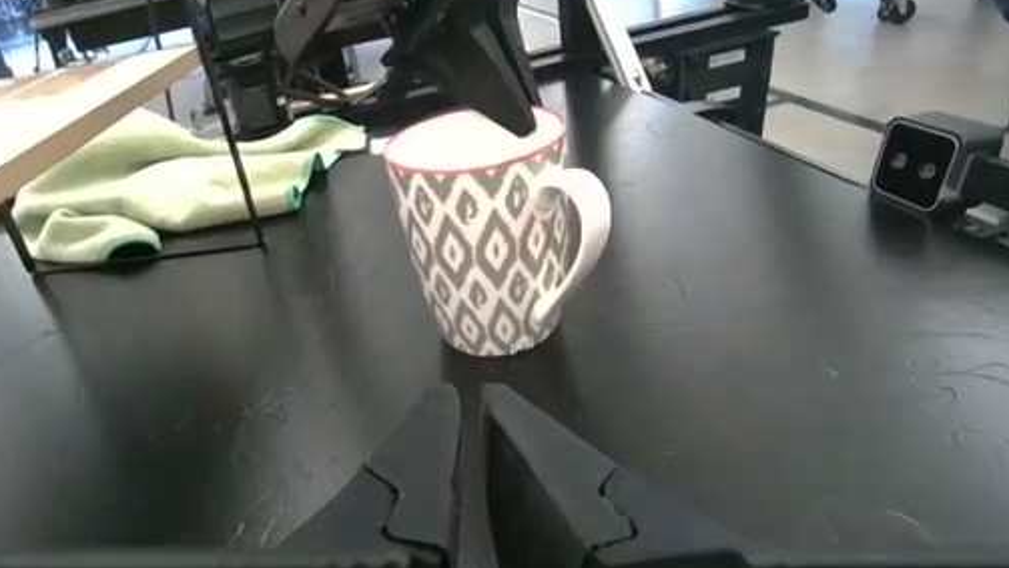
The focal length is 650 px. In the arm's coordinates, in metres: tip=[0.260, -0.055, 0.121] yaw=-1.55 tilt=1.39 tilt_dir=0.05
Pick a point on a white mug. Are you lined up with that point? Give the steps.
White mug: pixel (482, 181)
Spot straight below the gripper: below the image
Gap right in the image ≈ 0.017 m
Gap up in the image ≈ 0.171 m
Image right, in the arm's axes = (cos(yaw), sin(yaw)) = (cos(-1.55), sin(-1.55)) = (0.021, -1.000)
Image up, in the arm's axes = (-sin(yaw), cos(yaw)) = (1.000, 0.021)
Move = gap right * image right + gap up * image up = 0.017 * (0.021, -1.000) + 0.171 * (1.000, 0.021) = (0.171, -0.013) m
Goal = tip + move = (0.260, -0.055) + (0.171, -0.013) = (0.431, -0.068) m
Length of the move = sqrt(0.171^2 + (-0.013)^2) = 0.171 m
Lined up (within 0.02 m)? 0.171 >= 0.02, so no
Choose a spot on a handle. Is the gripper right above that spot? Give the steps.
Handle: pixel (576, 181)
Spot straight below the gripper: below the image
Gap right in the image ≈ 0.056 m
Gap up in the image ≈ 0.179 m
Image right, in the arm's axes = (cos(yaw), sin(yaw)) = (cos(-1.55), sin(-1.55)) = (0.021, -1.000)
Image up, in the arm's axes = (-sin(yaw), cos(yaw)) = (1.000, 0.021)
Move = gap right * image right + gap up * image up = 0.056 * (0.021, -1.000) + 0.179 * (1.000, 0.021) = (0.180, -0.052) m
Goal = tip + move = (0.260, -0.055) + (0.180, -0.052) = (0.440, -0.107) m
Length of the move = sqrt(0.180^2 + (-0.052)^2) = 0.187 m
Lined up (within 0.02 m)? 0.187 >= 0.02, so no
